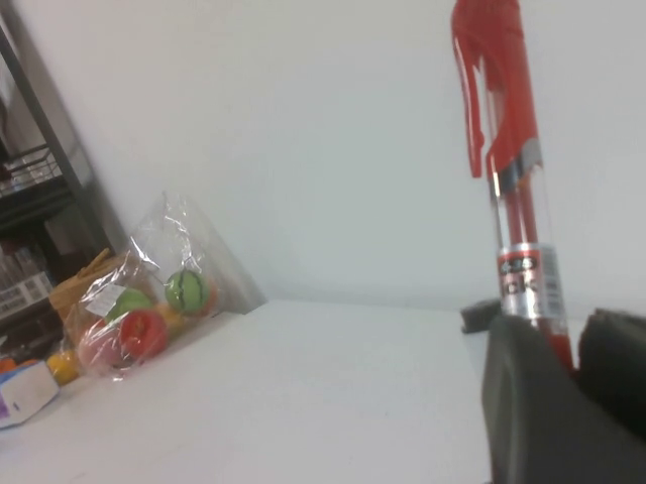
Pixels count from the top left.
Say the depth of the spot at (37, 24). No need to be exact.

Roughly 1504 millimeters

From where the camera stands, is the spot at (316, 75) or the spot at (600, 241) closer?

The spot at (600, 241)

If I drew a straight line from the spot at (600, 241) to the spot at (52, 152), how long would it be? No need to be exact.

Roughly 1690 millimeters

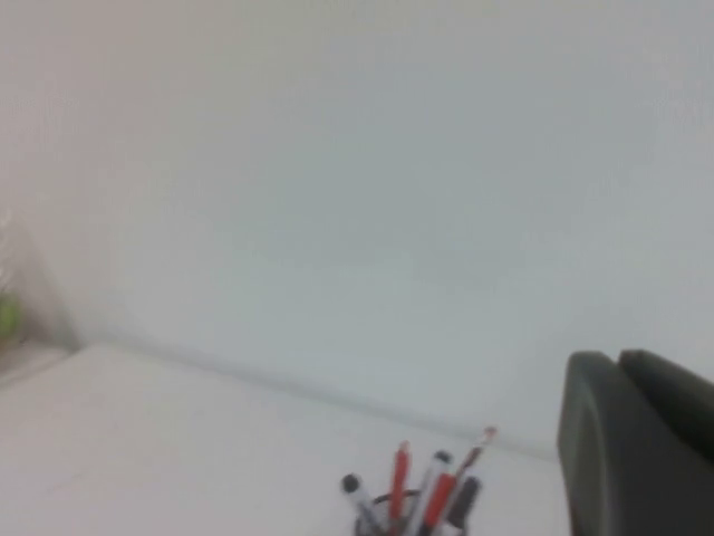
Say the depth of the red pens @ (398, 479). No need to be exact.

Roughly 571 millimeters

From where the camera stands, is the spot at (536, 221) or the spot at (96, 284) closer?

The spot at (536, 221)

If I drew a straight line from the red pens @ (398, 479) to the spot at (577, 332), how long would it be? No need to be exact.

Roughly 215 millimeters

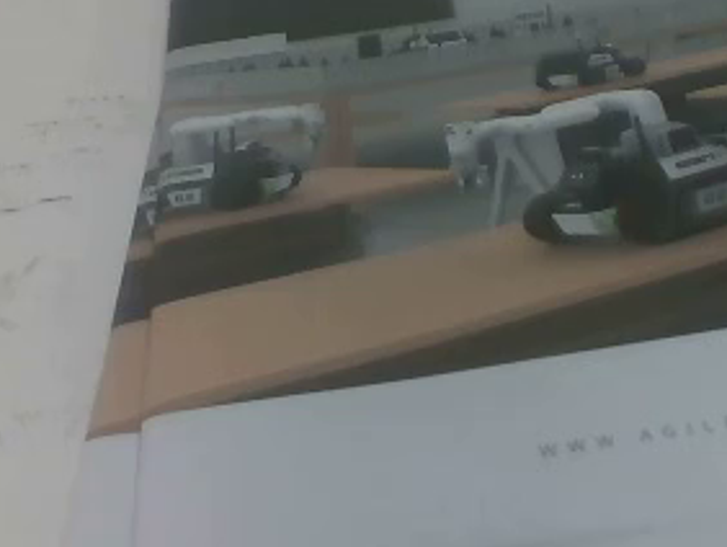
Say the depth of the robot brochure @ (650, 218). No need to be exact.

Roughly 348 millimeters

From where the camera stands, is the spot at (153, 171) or the spot at (511, 292) closer?

The spot at (511, 292)

If I drew a straight line from the robot brochure @ (650, 218) to the spot at (663, 197), how long would it be? No need to be exact.

Roughly 8 millimeters

